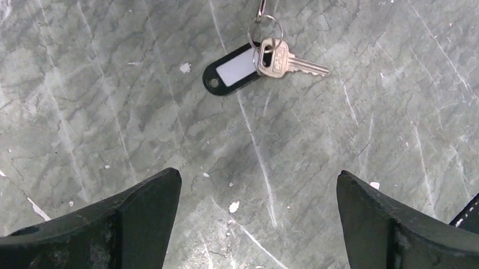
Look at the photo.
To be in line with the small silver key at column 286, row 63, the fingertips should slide 17 millimeters to the right.
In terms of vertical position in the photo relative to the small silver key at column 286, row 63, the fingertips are further down.
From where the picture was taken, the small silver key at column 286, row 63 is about 210 millimeters away.
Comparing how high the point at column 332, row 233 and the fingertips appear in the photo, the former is lower.
